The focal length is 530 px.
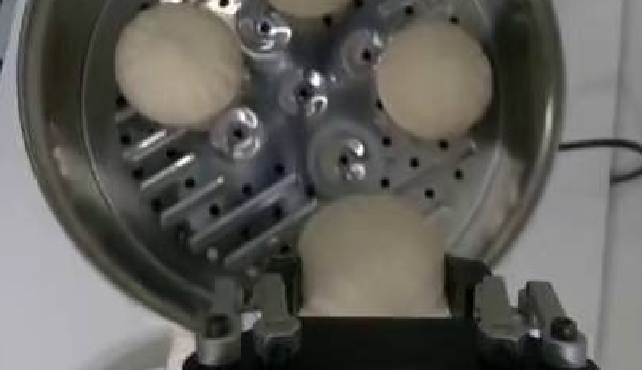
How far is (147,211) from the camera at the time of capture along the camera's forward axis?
0.339 meters

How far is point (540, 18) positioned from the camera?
293mm

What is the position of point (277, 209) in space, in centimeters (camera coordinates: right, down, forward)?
(-2.8, 1.6, 34.9)

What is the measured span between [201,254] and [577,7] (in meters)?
0.450

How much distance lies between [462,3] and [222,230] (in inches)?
8.93

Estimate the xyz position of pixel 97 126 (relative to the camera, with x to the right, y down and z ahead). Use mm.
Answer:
(-140, -37, 338)

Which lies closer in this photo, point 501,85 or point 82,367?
point 501,85

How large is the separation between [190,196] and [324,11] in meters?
0.148

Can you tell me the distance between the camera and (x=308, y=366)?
145 millimetres

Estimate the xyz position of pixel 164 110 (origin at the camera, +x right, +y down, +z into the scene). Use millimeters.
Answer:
(-92, -44, 315)

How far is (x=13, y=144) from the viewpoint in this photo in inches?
18.95

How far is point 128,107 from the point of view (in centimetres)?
34.2

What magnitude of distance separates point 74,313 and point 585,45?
1.813 ft

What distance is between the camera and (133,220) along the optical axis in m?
0.336

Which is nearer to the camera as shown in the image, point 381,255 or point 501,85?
point 381,255

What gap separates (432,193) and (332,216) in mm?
138

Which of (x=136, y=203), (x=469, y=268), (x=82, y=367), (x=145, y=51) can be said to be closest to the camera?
(x=469, y=268)

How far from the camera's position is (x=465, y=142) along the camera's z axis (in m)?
0.359

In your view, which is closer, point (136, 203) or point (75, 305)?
point (136, 203)

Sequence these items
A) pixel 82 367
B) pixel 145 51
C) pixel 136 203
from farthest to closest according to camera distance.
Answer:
pixel 82 367, pixel 136 203, pixel 145 51

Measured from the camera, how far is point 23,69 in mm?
269

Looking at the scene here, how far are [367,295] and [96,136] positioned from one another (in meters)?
0.209

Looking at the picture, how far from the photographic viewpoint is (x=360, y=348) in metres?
0.152
